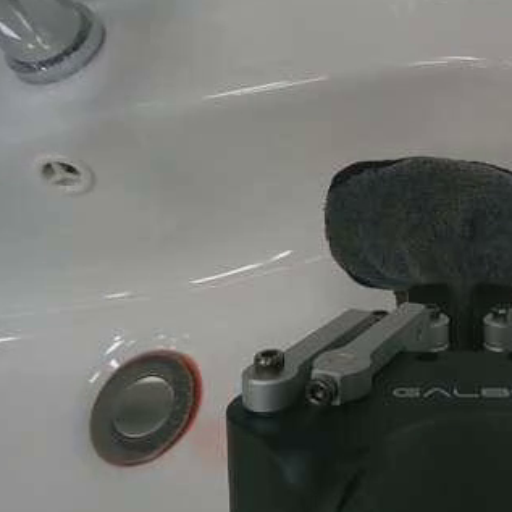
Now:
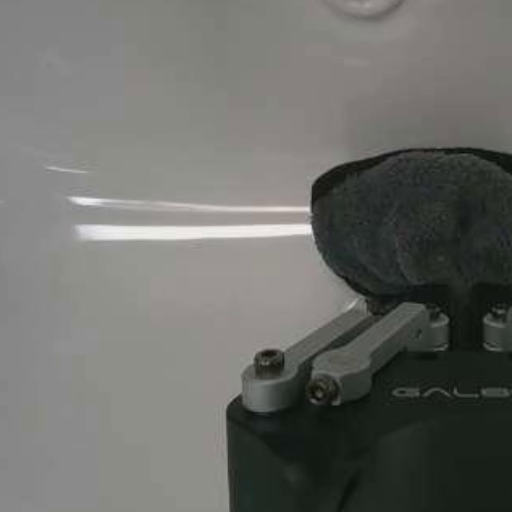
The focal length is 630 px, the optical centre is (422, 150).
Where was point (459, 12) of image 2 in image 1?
[130, 185]
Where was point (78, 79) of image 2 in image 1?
out of view
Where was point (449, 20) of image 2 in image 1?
[126, 189]
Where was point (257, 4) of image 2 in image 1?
[9, 189]
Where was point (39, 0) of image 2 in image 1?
out of view
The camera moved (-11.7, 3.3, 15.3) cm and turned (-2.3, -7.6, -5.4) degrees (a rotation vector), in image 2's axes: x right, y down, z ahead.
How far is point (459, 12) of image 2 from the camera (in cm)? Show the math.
Match in image 1: (130, 185)
Lens distortion: small
With the camera's turn undone = (130, 185) rotated by (2.3, 7.6, 5.4) degrees = (226, 136)
Disparity in x = 226 − 459 = -233 px
Pixels from centre = 226 − 422 = -196 px
Depth = (focal length × move right − pixels from centre × move ahead) / disparity = (630 × (-11.7) − (-196) × 15.3) / (-233) = (-7371 − (-2998.8)) / (-233) = -4372.2 / (-233) = 18.8 cm
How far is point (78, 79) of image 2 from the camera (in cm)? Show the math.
Match in image 1: out of view, so can't triangulate
Depth by eye ≈ 23.3 cm
